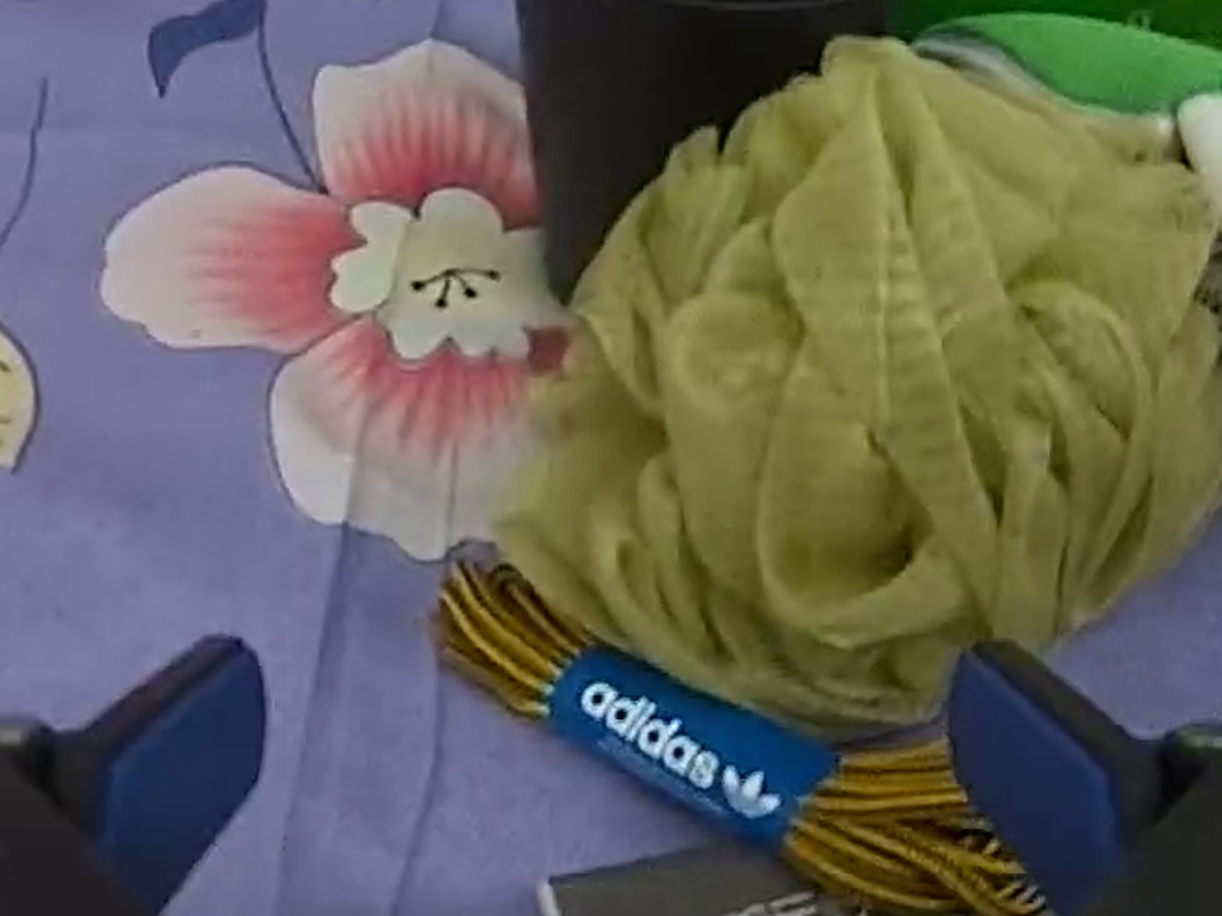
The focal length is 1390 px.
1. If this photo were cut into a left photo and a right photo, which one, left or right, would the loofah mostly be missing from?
left
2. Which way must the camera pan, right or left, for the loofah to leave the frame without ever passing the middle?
left
